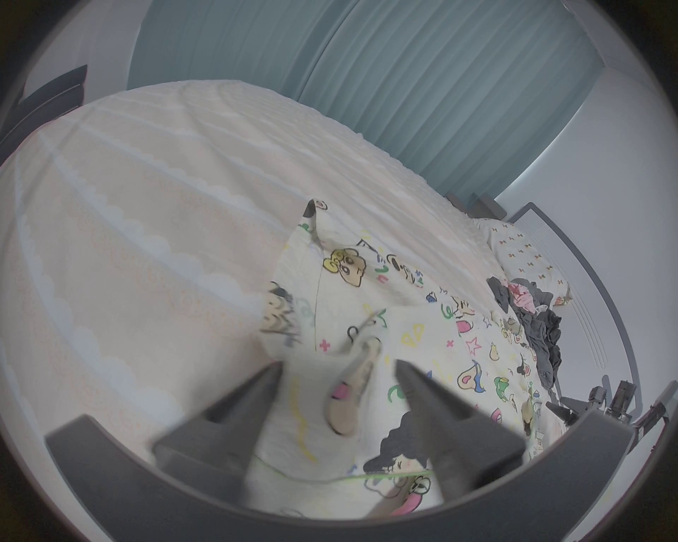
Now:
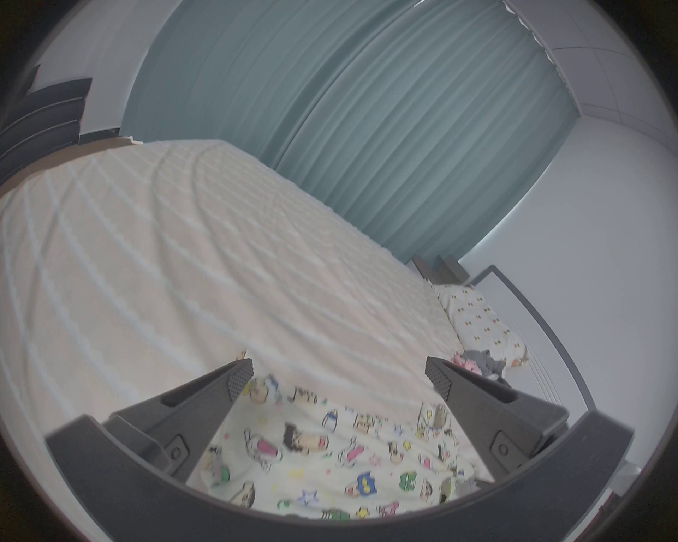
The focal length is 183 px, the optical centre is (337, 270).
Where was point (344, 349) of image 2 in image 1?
[410, 233]
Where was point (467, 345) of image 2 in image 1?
[512, 276]
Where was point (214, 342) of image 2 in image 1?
[264, 189]
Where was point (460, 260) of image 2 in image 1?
[496, 198]
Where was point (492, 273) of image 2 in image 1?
[530, 210]
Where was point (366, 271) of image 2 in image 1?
[410, 185]
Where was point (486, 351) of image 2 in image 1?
[533, 283]
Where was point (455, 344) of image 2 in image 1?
[501, 272]
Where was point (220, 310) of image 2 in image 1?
[270, 168]
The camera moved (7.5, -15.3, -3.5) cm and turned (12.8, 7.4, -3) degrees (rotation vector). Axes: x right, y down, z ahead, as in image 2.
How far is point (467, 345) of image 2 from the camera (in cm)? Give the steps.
Same point in image 1: (512, 276)
Lens distortion: too large to triangulate
Depth ≈ 76.8 cm
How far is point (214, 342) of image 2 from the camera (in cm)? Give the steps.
Same point in image 1: (264, 189)
Lens distortion: too large to triangulate
Depth ≈ 21.8 cm
